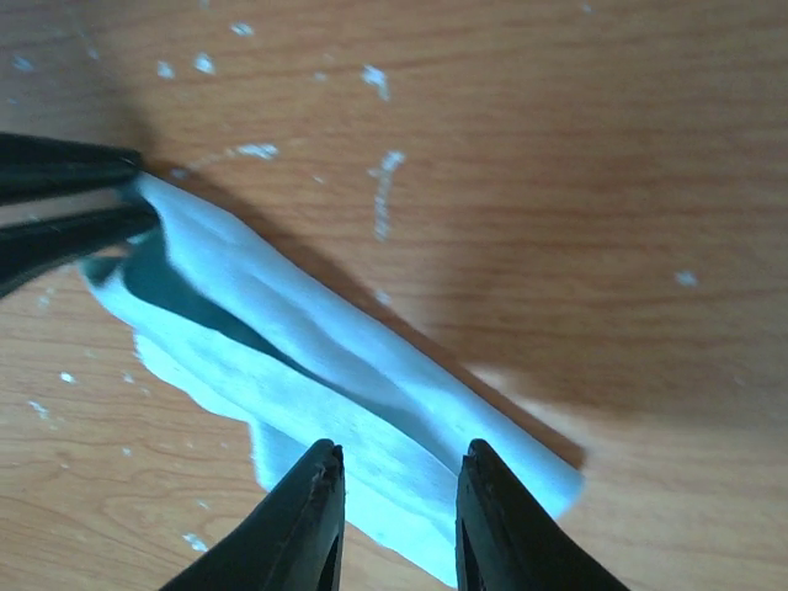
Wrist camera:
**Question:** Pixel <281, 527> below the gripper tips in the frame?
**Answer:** yes

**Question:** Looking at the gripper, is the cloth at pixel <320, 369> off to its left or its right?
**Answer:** left

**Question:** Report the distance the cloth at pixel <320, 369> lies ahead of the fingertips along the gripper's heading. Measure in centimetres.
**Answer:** 2.4 cm

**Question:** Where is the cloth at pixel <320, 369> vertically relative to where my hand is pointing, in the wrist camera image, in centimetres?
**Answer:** up: 0.4 cm

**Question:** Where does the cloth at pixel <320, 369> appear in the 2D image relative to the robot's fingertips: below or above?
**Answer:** above

